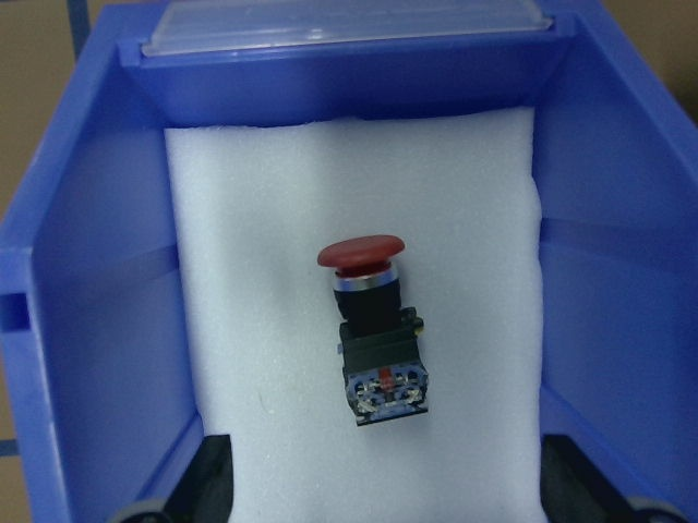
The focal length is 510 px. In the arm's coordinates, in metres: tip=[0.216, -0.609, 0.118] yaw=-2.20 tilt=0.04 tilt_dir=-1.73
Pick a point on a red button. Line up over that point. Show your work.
Red button: pixel (357, 256)
Spot straight below the gripper: (377, 381)
Gap right in the image ≈ -0.007 m
Gap up in the image ≈ 0.056 m
Image right, in the arm's axes = (cos(yaw), sin(yaw)) = (cos(-2.20), sin(-2.20)) = (-0.589, -0.808)
Image up, in the arm's axes = (-sin(yaw), cos(yaw)) = (0.808, -0.589)
Move = gap right × image right + gap up × image up = -0.007 × (-0.589, -0.808) + 0.056 × (0.808, -0.589) = (0.049, -0.027) m
Goal = tip + move = (0.216, -0.609) + (0.049, -0.027) = (0.265, -0.636) m
Distance to move = √(0.049² + (-0.027)²) = 0.056 m
Lined up before moving (within 0.02 m)? 0.056 ≥ 0.02, so no
